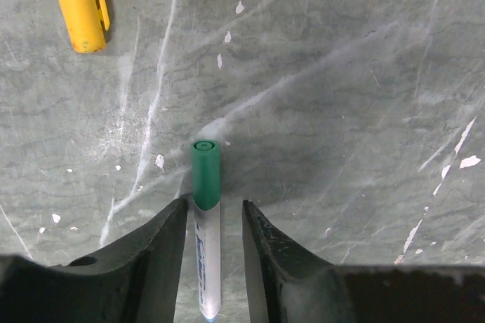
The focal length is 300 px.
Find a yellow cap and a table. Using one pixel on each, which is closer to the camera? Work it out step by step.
Yellow cap: at (85, 24), depth ~ 9.9 cm
Table: at (365, 105), depth ~ 12.6 cm
Depths: 9.9 < 12.6
Answer: yellow cap
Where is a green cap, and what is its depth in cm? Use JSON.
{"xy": [206, 174], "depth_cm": 13.3}
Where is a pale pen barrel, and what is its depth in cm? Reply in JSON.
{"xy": [207, 266], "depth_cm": 16.2}
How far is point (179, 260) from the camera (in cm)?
12.9
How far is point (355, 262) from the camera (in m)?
0.178
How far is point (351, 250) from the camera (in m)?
0.172
